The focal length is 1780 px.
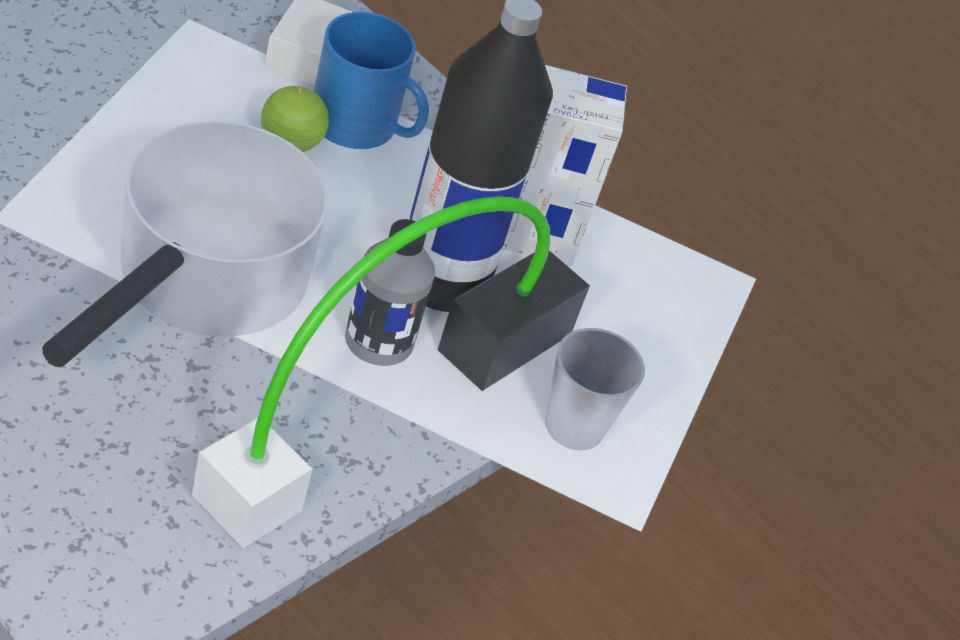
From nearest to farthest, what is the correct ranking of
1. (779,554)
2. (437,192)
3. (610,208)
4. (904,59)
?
(437,192)
(779,554)
(610,208)
(904,59)

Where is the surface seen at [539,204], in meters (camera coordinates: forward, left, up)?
(1.621, -0.054, 0.105)

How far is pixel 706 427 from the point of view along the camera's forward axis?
2.674m

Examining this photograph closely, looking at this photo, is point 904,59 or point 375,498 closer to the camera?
point 375,498

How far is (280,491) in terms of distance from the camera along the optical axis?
1.359m

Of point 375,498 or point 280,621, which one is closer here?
point 375,498

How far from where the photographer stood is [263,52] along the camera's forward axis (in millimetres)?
1782

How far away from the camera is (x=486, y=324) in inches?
59.11

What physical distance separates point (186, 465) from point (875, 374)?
1650 millimetres

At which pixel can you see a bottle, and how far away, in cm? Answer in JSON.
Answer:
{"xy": [391, 303], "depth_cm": 148.0}

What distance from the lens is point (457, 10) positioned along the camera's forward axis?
10.572ft

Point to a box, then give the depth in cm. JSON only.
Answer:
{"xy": [301, 38], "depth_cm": 174.4}

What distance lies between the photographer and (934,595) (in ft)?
8.377

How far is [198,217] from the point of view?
1.603 m

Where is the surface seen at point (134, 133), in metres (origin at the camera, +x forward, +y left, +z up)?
(1.663, 0.322, 0.174)

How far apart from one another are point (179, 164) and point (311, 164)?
122mm

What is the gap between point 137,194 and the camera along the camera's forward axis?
1.546m

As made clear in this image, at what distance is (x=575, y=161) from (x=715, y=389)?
121.0cm

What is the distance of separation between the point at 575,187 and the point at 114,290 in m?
0.439
